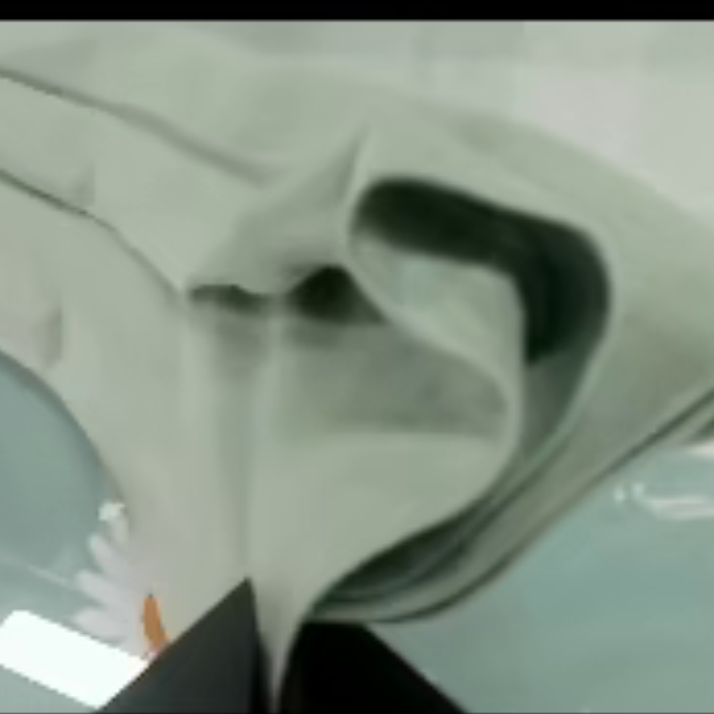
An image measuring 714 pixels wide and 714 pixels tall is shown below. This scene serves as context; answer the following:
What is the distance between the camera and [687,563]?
1.122 ft

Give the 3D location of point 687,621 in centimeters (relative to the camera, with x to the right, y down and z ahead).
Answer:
(11.6, 9.4, 34.2)

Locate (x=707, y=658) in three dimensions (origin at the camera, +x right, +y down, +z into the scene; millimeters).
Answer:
(122, 106, 340)

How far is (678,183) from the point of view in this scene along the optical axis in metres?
0.327

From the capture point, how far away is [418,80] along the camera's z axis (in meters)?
0.357

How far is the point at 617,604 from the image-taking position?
0.350 meters

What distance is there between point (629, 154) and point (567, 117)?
2.5 cm

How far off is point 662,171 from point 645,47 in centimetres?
4.0

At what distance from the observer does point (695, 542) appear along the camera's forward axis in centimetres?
34.1

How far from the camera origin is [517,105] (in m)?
0.344

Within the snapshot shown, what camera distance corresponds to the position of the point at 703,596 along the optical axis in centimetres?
34.0

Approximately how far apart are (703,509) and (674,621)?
4.1 cm

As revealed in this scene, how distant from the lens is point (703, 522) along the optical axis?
340mm

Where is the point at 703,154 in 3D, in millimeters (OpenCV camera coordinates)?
(111, -64, 322)

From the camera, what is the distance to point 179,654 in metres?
0.147
